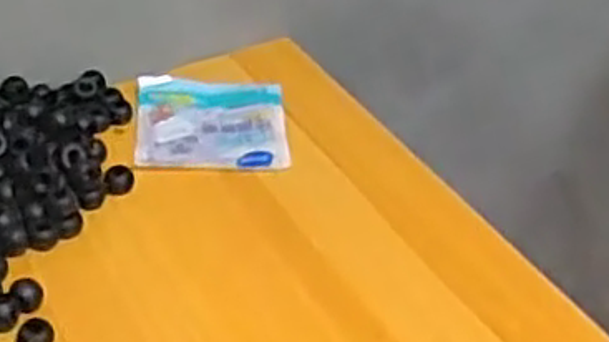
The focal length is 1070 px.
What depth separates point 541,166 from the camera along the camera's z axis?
3.351 feet

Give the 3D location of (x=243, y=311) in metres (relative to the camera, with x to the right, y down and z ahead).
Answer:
(-0.032, 0.071, 0.552)

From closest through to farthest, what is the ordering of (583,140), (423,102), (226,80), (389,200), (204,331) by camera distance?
(204,331) < (389,200) < (226,80) < (423,102) < (583,140)

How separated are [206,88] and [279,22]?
7.6cm

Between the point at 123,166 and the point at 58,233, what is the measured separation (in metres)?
0.060

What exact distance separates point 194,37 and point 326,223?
0.601ft

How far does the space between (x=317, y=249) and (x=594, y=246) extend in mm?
608

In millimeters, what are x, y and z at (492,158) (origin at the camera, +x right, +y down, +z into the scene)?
(165, -12, 974)

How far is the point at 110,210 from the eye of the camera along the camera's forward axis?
0.616 meters

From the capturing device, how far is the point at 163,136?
2.187ft

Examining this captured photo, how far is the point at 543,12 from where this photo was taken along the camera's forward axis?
89.7cm

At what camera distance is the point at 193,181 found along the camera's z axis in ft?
2.094

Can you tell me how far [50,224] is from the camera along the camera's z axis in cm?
59.0

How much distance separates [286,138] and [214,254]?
0.358 feet

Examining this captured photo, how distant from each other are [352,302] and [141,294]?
0.358ft

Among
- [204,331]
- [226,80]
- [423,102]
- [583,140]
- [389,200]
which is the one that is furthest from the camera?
[583,140]

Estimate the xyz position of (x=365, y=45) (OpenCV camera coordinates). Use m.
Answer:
(0.044, -0.092, 0.787)

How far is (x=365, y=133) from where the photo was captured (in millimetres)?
673

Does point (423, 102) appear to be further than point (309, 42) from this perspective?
Yes

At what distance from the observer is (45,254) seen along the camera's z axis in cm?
58.3

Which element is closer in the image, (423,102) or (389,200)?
(389,200)

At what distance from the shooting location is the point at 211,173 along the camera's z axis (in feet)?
2.111

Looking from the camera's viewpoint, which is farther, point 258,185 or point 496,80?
point 496,80
